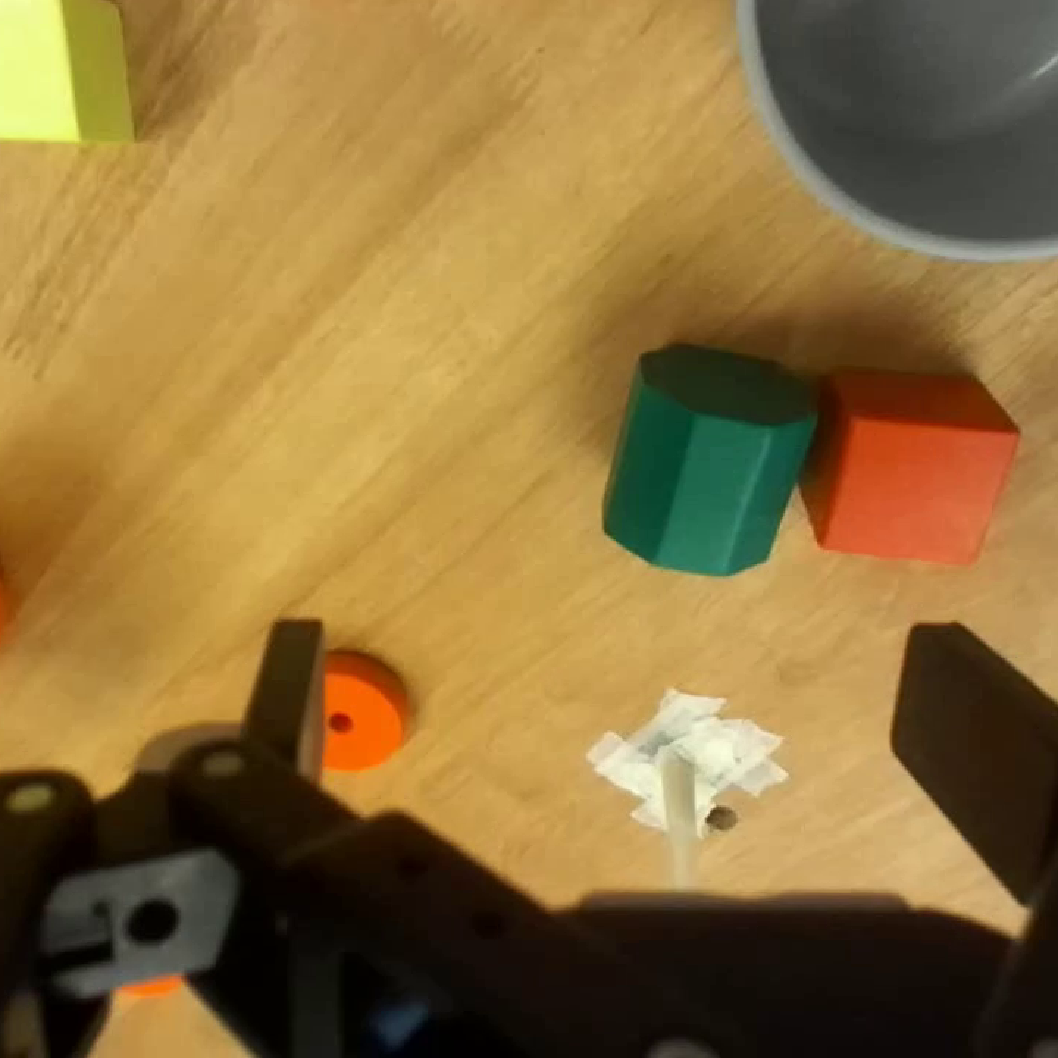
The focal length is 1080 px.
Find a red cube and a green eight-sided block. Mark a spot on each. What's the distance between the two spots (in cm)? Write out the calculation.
Red cube: at (911, 487), depth ~ 22.1 cm
Green eight-sided block: at (711, 463), depth ~ 21.7 cm
Gap across the image ~ 4.2 cm
Depth gap = 22.1 - 21.7 = 0.4 cm
Straight-line distance = sqrt(gap across the image**2 + depth gap**2) = sqrt(4.2**2 + 0.4**2) = 4.2 cm
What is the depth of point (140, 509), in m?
0.290
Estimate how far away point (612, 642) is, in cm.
28.9
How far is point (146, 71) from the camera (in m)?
0.233
